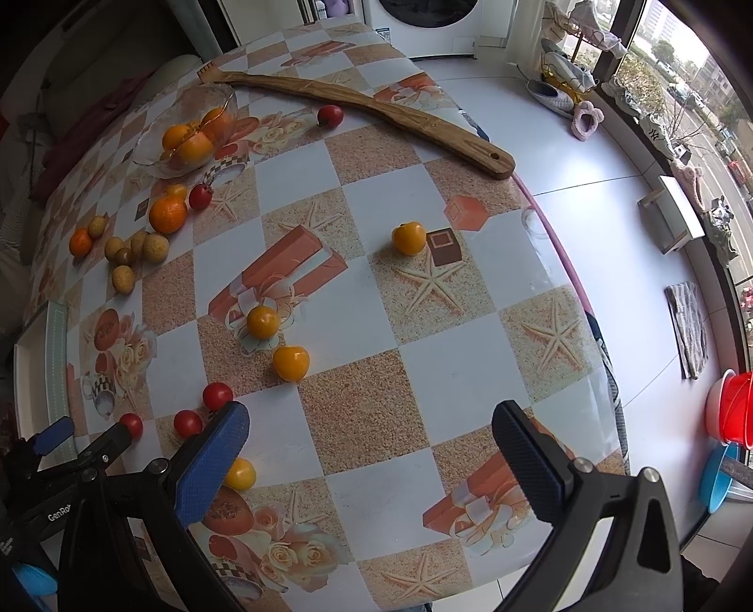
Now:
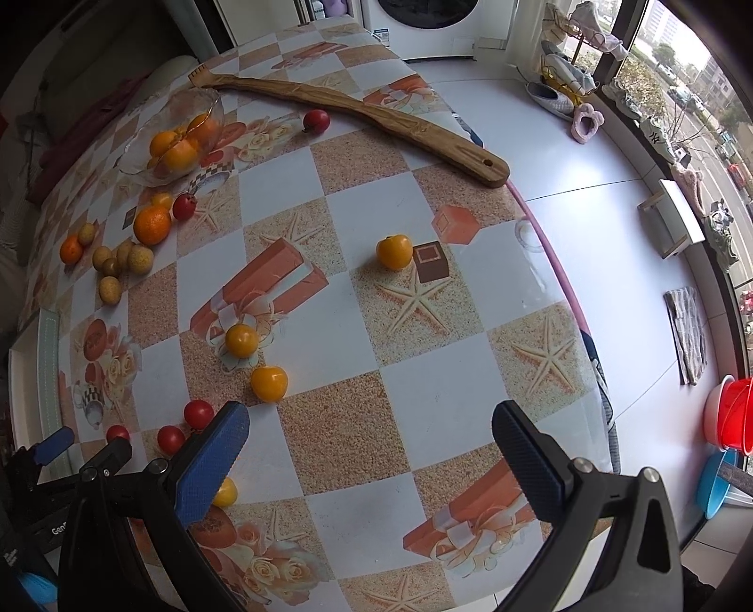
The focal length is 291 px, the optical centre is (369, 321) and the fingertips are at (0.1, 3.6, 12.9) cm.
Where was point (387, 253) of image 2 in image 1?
[401, 239]
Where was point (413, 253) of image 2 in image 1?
[427, 239]
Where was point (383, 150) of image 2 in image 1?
[395, 144]
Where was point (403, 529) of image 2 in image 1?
[423, 506]
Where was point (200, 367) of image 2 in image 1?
[218, 351]
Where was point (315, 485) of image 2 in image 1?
[335, 463]
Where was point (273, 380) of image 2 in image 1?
[296, 359]
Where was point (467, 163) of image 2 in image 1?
[475, 156]
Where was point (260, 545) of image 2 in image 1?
[277, 530]
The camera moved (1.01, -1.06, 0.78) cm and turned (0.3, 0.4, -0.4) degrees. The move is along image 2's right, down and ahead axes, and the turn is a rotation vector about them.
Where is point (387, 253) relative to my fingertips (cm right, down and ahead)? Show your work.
In image 1: (401, 239)
Lens distortion: too large to triangulate
Estimated depth ~ 16.4 cm
Right of the camera = (x - centre x) * depth / focal length = (387 - 369) * 16.4 / 291 = 1.0 cm
Down from the camera = (y - centre y) * depth / focal length = (253 - 321) * 16.4 / 291 = -3.8 cm
Offset = (right, down, depth) - fingertips = (1.0, -3.8, 16.4) - (0.1, 3.6, 12.9) = (0.9, -7.4, 3.5) cm
Is that point where the fingertips would close? no
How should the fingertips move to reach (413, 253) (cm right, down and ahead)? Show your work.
In image 1: (427, 239)
Lens distortion: too large to triangulate
Estimated depth ~ 17.5 cm
Right of the camera ~ 2.8 cm
Down from the camera ~ -4.2 cm
Offset = (right, down, depth) - fingertips = (2.8, -4.2, 17.5) - (0.1, 3.6, 12.9) = (2.7, -7.8, 4.6) cm
Is that point where the fingertips would close? no
